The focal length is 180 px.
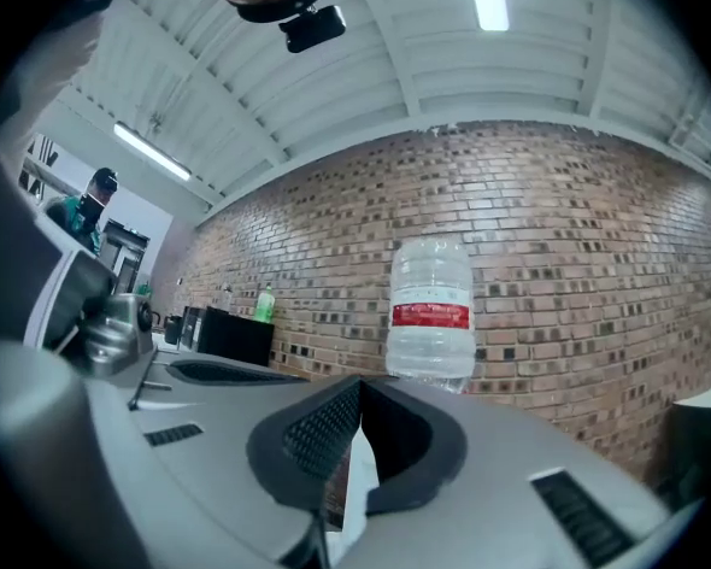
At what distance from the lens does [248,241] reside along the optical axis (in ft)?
4.651

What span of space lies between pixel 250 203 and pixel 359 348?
6.098 feet

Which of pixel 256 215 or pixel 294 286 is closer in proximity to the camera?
pixel 294 286

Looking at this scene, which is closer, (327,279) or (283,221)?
(327,279)

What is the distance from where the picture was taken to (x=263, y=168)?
1868 mm

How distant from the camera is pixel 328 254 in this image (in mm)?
982

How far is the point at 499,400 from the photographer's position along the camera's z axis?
477mm

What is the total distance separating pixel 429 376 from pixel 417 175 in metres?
1.000

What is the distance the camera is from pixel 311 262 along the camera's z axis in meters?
1.021

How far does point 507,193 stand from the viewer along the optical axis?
2.161 feet

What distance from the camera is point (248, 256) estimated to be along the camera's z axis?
1.342m

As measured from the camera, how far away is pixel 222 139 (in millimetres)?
1505

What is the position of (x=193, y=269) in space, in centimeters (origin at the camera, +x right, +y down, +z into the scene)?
(-213.1, -19.3, 193.9)

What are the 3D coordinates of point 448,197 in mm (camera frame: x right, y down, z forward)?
(459, -433, 785)

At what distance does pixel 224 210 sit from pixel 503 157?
113.12 inches

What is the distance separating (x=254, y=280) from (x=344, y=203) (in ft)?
2.663

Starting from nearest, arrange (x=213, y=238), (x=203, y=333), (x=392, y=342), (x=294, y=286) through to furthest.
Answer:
(x=392, y=342), (x=203, y=333), (x=294, y=286), (x=213, y=238)

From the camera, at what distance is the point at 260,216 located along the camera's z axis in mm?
1463

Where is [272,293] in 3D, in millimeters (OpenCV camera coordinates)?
(-516, 57, 1083)

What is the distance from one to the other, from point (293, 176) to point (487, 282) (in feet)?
5.505

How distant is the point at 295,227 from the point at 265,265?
13.43 inches

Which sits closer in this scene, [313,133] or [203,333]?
[203,333]

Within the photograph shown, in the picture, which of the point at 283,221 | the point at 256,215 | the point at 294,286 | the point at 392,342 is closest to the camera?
the point at 392,342
